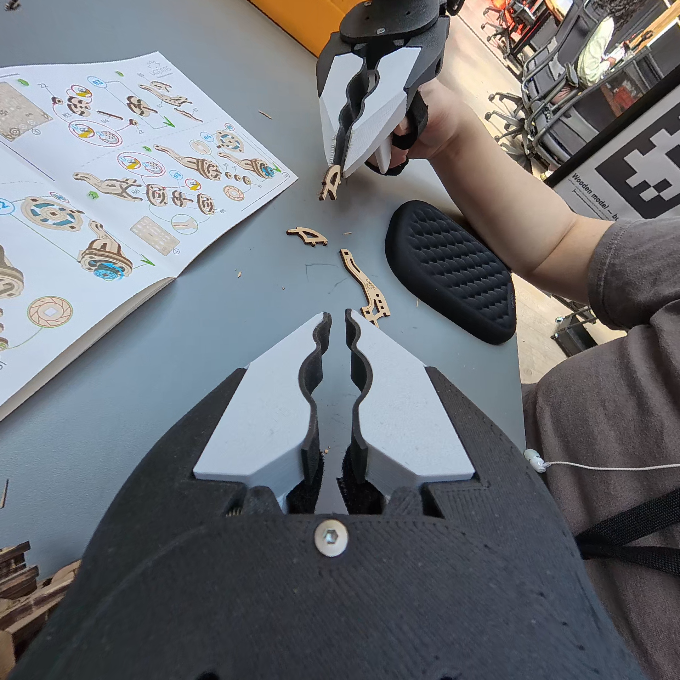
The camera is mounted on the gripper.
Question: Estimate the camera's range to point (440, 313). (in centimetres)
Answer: 29.1

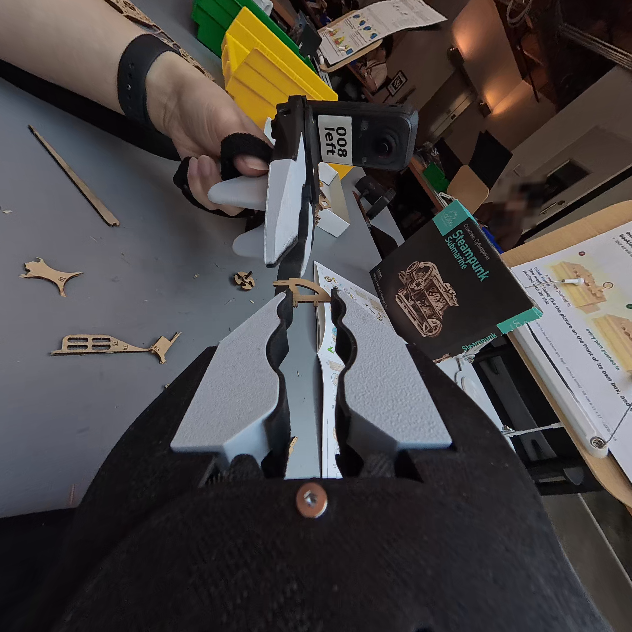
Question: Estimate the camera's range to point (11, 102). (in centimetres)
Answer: 21.8

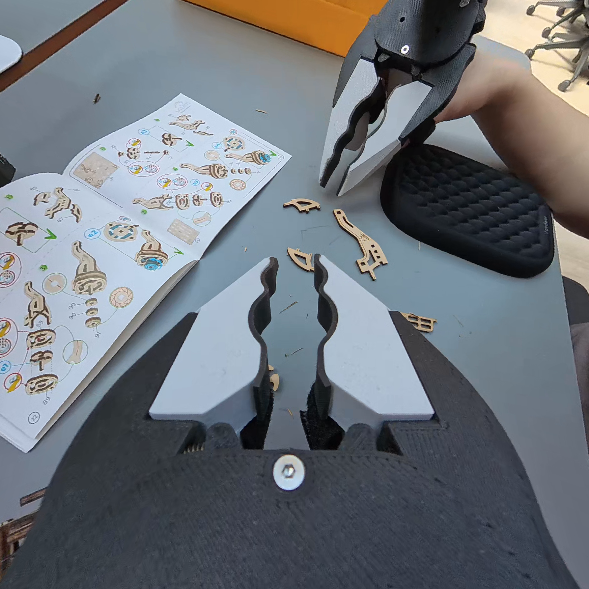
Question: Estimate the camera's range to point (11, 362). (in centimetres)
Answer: 17.1

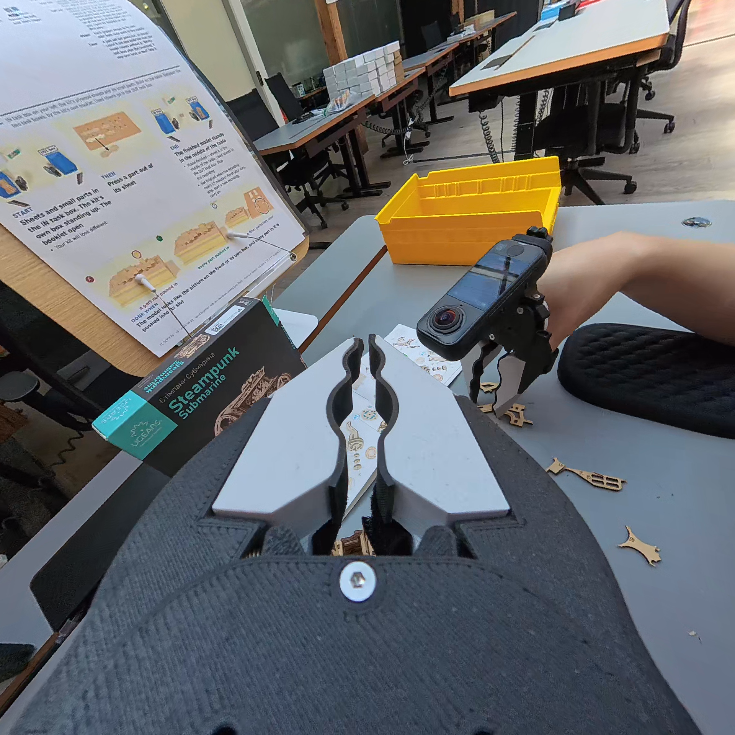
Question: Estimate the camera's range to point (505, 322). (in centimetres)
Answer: 27.3

